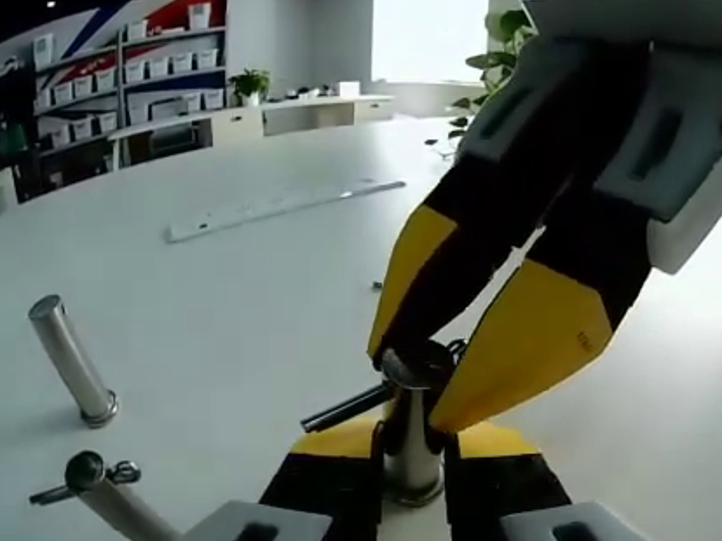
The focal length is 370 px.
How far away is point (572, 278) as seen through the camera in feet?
0.234

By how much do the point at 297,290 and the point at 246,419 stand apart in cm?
11.1

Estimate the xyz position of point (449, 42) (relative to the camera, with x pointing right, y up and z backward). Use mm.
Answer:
(768, 2134, -2924)

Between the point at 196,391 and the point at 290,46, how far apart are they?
571.3cm

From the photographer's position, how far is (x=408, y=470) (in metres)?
0.109

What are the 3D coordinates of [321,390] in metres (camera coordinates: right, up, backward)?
(-0.020, -0.057, -0.172)

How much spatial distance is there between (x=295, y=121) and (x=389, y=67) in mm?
1287

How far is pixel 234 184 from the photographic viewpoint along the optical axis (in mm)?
505

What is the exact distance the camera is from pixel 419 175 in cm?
50.6

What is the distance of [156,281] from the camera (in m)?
0.269

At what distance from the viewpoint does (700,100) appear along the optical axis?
0.184 feet

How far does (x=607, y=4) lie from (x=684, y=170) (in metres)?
0.057

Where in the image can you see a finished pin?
(124, 499)

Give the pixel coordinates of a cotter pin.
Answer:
(344, 405)

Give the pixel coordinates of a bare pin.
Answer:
(70,358)

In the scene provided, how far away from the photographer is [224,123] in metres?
2.522

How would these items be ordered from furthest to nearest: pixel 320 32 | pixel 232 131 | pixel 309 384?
pixel 320 32, pixel 232 131, pixel 309 384

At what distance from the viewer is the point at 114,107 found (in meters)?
3.729

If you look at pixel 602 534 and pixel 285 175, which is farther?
pixel 285 175

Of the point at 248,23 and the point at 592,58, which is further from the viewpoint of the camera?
the point at 248,23
